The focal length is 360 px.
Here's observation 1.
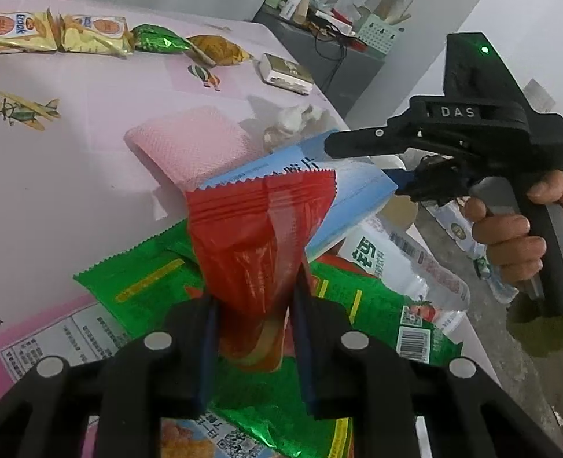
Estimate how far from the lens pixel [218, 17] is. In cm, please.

102.4

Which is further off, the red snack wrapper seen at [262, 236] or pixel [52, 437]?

red snack wrapper seen at [262, 236]

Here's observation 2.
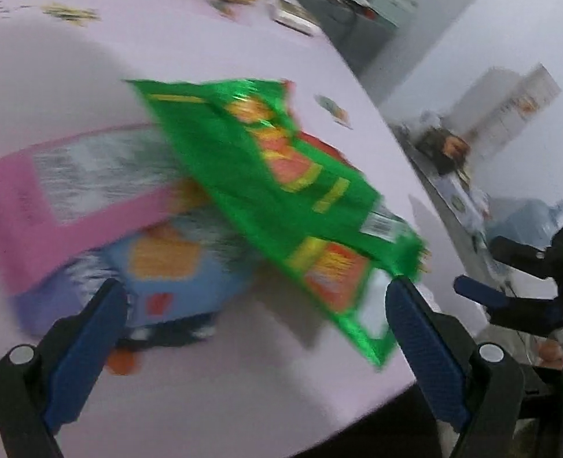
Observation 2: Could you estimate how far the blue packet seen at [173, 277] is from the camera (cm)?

19.6

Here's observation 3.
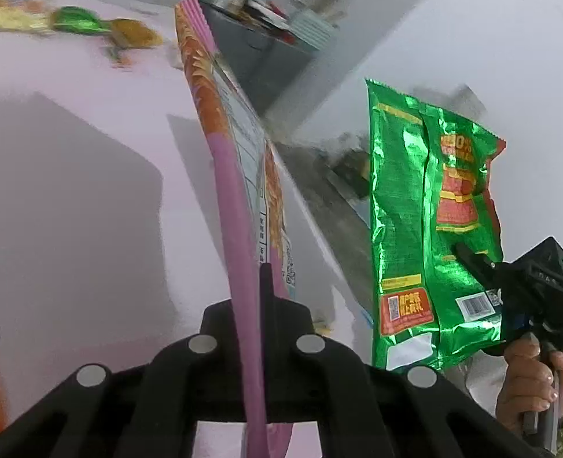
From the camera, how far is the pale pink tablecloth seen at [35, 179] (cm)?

22.7

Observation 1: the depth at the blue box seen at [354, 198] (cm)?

23.8

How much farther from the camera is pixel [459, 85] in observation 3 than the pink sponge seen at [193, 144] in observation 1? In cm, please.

130.3

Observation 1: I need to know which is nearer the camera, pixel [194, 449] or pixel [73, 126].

pixel [194, 449]

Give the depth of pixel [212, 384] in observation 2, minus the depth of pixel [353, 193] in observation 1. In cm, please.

-5.4

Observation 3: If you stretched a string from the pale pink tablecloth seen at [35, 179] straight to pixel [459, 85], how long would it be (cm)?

194.1

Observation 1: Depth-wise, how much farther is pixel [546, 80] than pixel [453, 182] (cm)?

110.5

